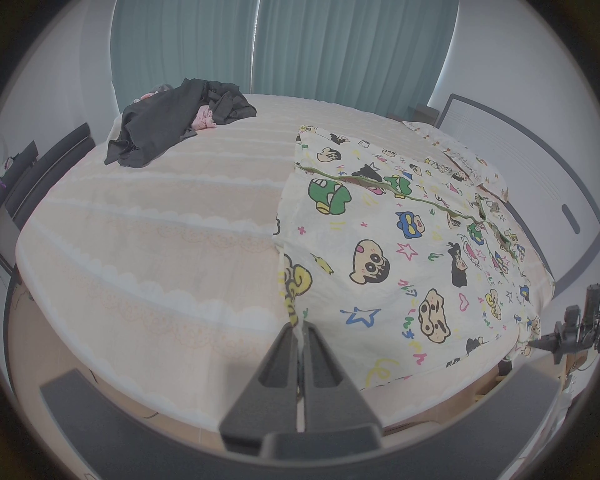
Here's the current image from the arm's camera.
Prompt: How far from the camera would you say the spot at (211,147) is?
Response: 25.5 centimeters.

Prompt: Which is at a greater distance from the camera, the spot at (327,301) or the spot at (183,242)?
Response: The spot at (183,242).

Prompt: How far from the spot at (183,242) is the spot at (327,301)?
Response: 13.0 centimeters.

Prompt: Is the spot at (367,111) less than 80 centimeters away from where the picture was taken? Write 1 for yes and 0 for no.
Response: 0

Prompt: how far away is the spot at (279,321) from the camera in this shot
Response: 10.0 centimeters.

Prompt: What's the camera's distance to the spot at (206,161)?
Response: 22.0 centimeters.

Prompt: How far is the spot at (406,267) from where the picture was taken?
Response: 13.7 centimeters.

